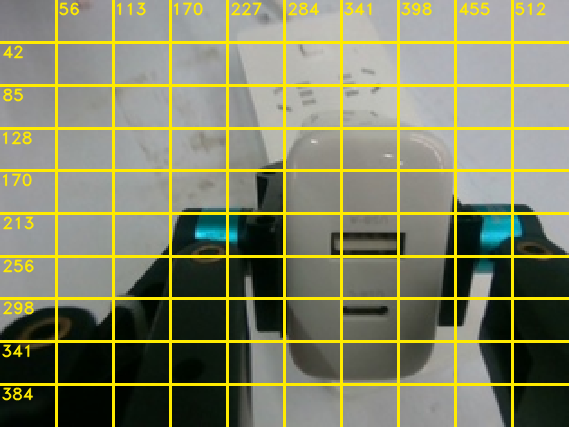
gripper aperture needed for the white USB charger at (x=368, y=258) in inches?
1.3
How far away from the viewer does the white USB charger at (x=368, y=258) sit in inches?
3.3
